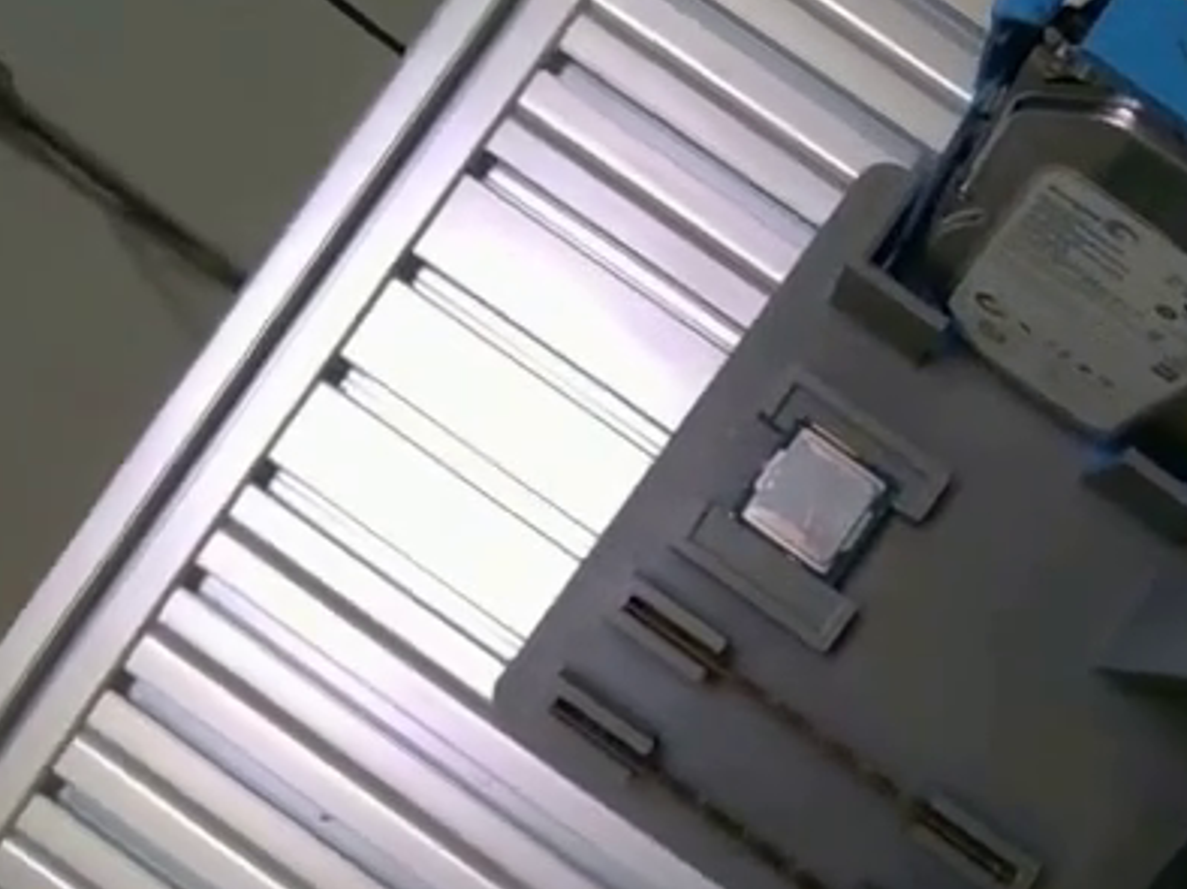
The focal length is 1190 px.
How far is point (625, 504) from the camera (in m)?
0.360
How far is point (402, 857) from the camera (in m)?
0.368
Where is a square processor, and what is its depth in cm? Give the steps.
Location: (817, 495)
Endpoints: (765, 464), (863, 535)
Span in the image = √((863 − 765)² + (535 − 464)²) = 121 px
Actual span ≈ 3.5 cm
Depth = focal length × actual span ÷ span in the image = 1190 × 3.5 ÷ 121 = 34.4 cm
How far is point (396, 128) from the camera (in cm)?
36.5
